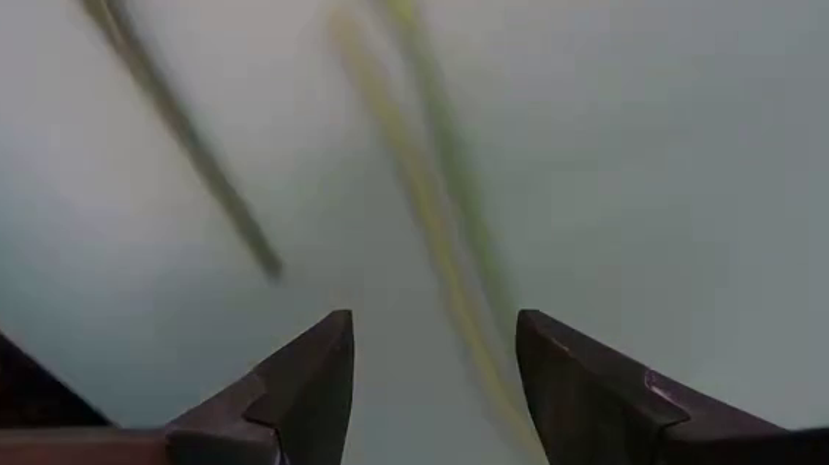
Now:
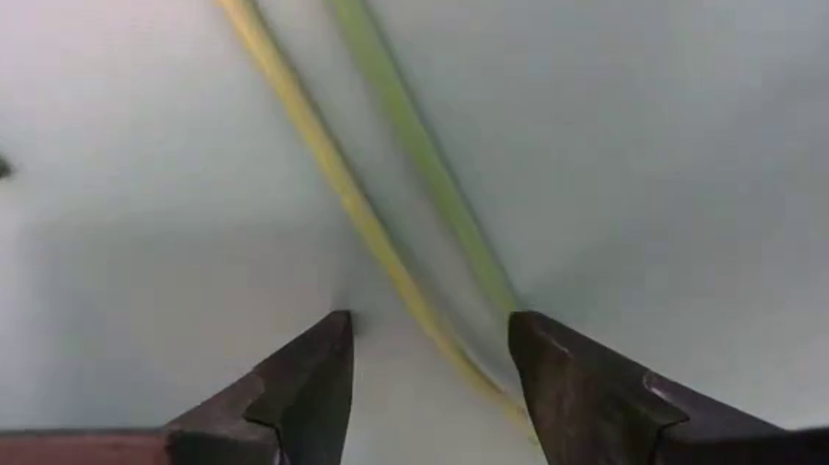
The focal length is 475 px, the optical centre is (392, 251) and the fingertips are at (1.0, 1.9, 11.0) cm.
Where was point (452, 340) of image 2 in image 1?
[493, 365]
